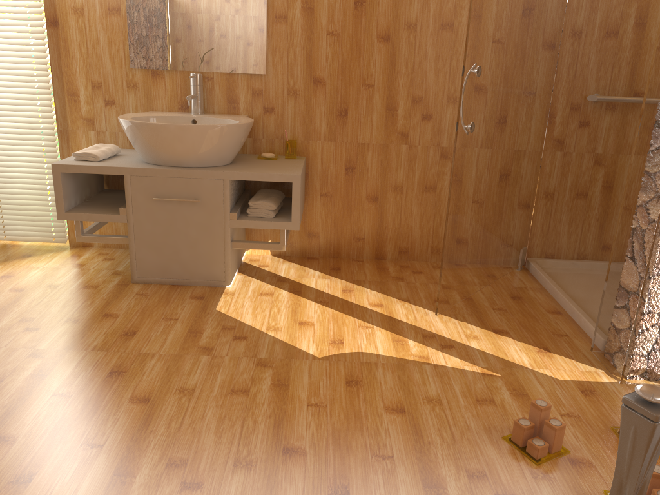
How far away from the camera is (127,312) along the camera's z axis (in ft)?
8.10

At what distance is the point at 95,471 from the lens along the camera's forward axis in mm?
1540

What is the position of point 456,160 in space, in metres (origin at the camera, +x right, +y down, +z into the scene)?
(0.51, -0.35, 2.32)

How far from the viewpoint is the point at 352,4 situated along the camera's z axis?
2.84 meters

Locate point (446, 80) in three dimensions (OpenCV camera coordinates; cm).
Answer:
(60, -86, 295)

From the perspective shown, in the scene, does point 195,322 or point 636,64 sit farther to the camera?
point 636,64

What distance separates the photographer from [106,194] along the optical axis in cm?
302

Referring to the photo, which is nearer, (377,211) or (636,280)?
(636,280)

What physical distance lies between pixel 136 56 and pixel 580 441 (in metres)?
2.62

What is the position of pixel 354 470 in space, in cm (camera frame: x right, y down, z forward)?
(7, 62, 159)

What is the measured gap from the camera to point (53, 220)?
10.5 ft

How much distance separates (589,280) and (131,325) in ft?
7.59

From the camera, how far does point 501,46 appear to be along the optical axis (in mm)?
2383

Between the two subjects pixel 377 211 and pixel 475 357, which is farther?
pixel 377 211

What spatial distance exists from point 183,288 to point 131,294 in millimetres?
239

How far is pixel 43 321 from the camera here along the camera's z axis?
2.35 metres

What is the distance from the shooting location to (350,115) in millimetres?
3010

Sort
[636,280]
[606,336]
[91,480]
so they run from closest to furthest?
[91,480], [636,280], [606,336]

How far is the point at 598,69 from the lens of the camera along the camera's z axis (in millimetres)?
2931

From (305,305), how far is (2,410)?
49.6 inches

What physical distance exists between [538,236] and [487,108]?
1.08m

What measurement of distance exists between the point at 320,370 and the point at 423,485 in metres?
0.64

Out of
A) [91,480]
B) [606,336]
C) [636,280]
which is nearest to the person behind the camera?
[91,480]
